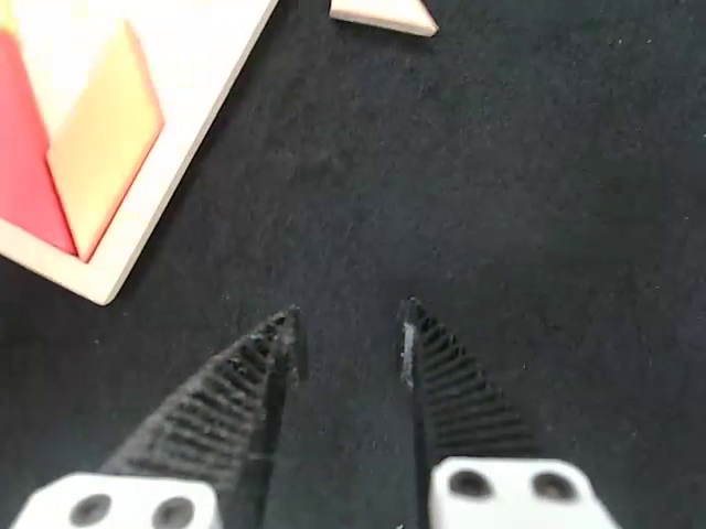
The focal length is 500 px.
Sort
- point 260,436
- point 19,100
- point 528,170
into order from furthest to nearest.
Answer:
point 528,170 > point 19,100 > point 260,436

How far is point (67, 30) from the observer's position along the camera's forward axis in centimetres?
16.3

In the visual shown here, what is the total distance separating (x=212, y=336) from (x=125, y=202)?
0.054 metres

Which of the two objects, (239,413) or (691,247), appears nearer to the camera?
(239,413)

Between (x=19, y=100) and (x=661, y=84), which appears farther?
(x=661, y=84)

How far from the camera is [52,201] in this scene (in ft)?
0.543

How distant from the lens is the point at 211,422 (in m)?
0.092

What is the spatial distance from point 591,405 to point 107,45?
0.218 m

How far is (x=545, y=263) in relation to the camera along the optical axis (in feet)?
0.625

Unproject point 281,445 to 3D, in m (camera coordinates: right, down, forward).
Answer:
(-0.024, 0.069, 0.184)

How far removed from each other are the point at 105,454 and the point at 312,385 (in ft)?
0.249

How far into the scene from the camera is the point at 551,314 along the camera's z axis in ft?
0.632

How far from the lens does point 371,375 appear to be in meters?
0.185

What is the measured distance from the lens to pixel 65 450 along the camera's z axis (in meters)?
0.174

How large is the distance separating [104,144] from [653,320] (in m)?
0.213

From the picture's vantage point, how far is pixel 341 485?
7.38 inches

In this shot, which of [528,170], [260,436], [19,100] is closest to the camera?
[260,436]

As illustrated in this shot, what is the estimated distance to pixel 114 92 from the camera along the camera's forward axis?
0.542 ft

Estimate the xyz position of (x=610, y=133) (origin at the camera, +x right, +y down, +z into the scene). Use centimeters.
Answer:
(9.9, -4.6, 18.9)

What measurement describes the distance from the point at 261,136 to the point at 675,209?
16.1 centimetres

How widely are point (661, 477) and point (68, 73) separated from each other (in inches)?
10.60

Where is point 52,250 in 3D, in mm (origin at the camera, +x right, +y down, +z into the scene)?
(-97, -2, 166)

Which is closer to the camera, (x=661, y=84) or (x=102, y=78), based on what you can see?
(x=102, y=78)
